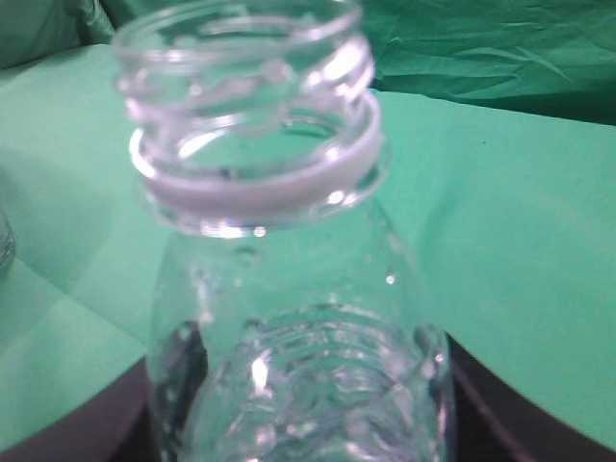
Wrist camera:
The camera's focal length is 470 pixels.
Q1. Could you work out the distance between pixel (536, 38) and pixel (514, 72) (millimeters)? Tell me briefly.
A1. Taking depth into account, pixel (536, 38) and pixel (514, 72) are 34 millimeters apart.

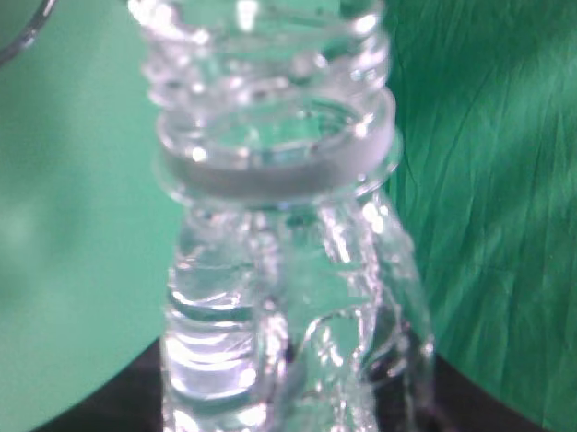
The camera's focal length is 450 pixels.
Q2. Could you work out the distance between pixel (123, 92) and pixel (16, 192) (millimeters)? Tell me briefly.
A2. Taking depth into account, pixel (123, 92) and pixel (16, 192) are 67 millimeters apart.

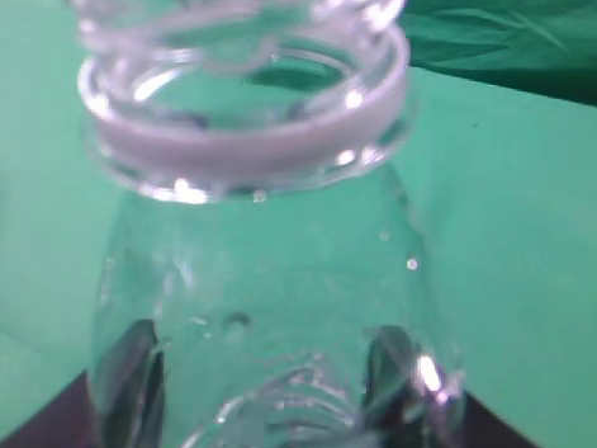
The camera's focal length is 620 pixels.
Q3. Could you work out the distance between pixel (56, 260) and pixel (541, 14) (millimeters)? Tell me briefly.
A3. Taking depth into account, pixel (56, 260) and pixel (541, 14) are 371 millimeters apart.

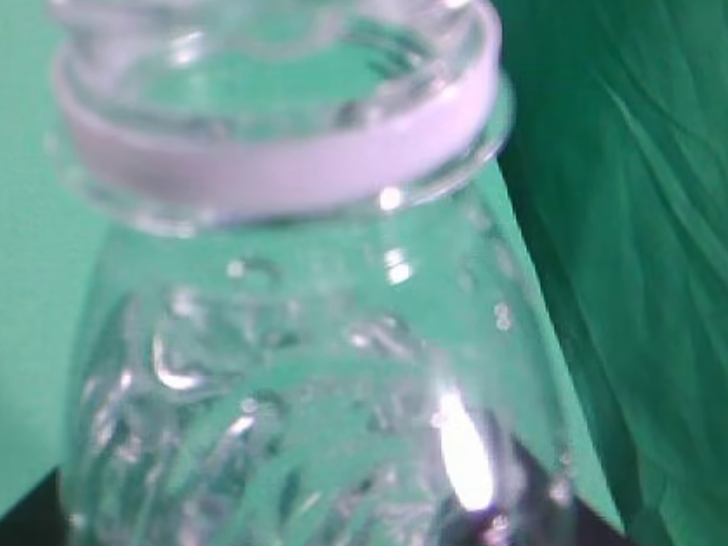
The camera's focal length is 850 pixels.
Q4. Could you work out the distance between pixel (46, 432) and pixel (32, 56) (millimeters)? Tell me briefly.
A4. Taking depth into account, pixel (46, 432) and pixel (32, 56) are 111 millimeters apart.

